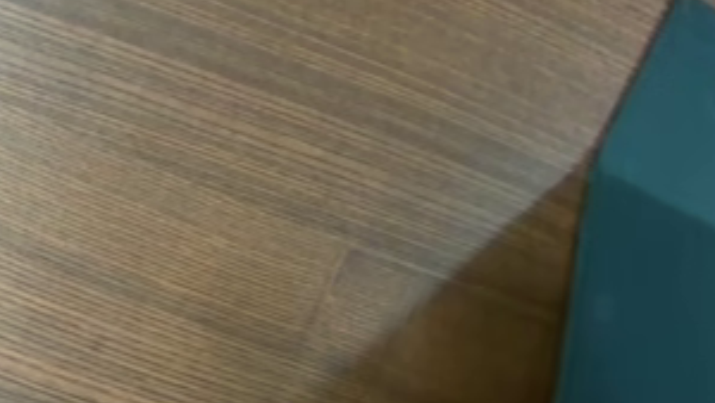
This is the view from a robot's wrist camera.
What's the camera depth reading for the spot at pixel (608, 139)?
0.340 meters

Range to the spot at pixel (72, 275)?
0.282 meters

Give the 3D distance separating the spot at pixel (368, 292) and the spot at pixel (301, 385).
0.047 meters

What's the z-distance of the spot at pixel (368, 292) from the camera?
0.319 meters

